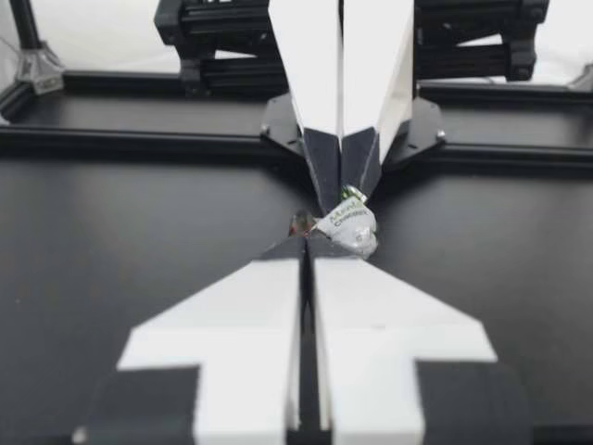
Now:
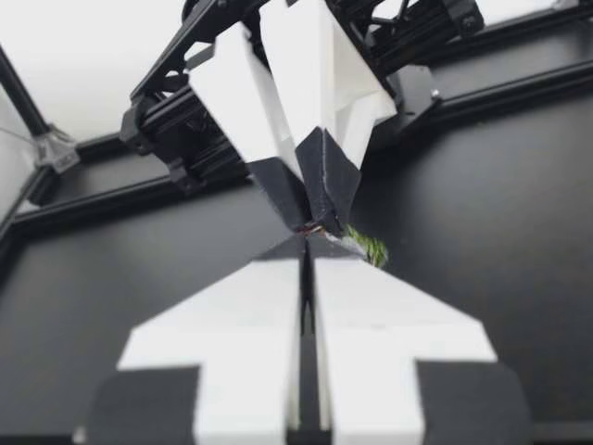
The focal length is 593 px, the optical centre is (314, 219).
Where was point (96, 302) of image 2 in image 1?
[45, 239]
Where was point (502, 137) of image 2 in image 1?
[491, 196]
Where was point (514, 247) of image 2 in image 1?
[479, 306]
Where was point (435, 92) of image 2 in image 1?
[441, 133]
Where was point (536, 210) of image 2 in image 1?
[508, 277]
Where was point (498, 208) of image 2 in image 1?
[473, 263]
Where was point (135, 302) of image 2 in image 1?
[87, 251]
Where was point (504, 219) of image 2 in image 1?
[475, 276]
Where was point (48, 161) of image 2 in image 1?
[30, 79]
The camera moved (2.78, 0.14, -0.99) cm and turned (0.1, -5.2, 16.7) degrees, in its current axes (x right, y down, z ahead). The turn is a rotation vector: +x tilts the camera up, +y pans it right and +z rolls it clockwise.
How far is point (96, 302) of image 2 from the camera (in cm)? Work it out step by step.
In image 1: (45, 239)
Lens distortion: small
Corrected for the turn = (45, 239) rotated by (-0.1, 5.2, -16.7) degrees = (123, 306)
Shift in x = 123 - 96 = 27 px
Pixels from centre = 123 - 314 = -191 px
Depth = (focal length * move right - pixels from centre * move ahead) / shift = (593 * 2.78 - (-191) * (-0.99)) / 27 = (1648.54 - 189.09) / 27 = 1459.45 / 27 = 54.1 cm
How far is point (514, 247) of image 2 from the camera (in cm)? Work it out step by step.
In image 1: (479, 306)
Lens distortion: small
Corrected for the turn = (479, 306) rotated by (-0.1, 5.2, -16.7) degrees = (557, 249)
Shift in x = 557 - 514 = 43 px
Pixels from centre = 557 - 314 = 243 px
Depth = (focal length * move right - pixels from centre * move ahead) / shift = (593 * 2.78 - 243 * (-0.99)) / 43 = (1648.54 - (-240.57)) / 43 = 1889.11 / 43 = 43.9 cm
